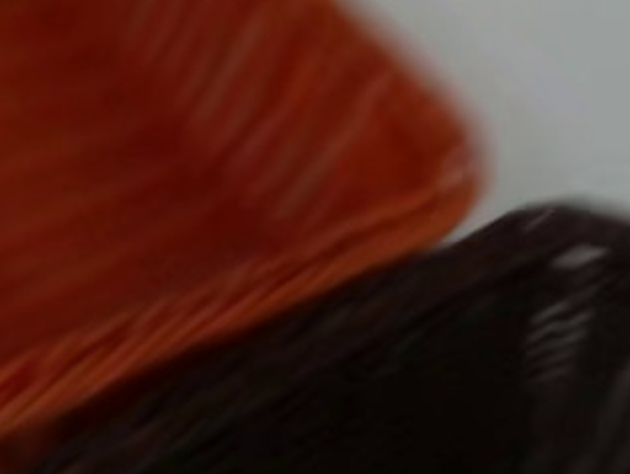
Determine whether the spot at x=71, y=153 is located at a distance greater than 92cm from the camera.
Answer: No.
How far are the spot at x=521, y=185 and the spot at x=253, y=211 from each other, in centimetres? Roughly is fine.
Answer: About 10cm.
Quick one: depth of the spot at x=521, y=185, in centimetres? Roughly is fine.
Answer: About 47cm.
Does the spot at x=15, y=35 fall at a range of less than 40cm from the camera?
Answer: No.
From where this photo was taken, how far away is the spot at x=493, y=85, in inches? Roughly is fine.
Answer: About 20in.
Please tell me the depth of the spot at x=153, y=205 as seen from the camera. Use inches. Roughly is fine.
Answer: About 18in.
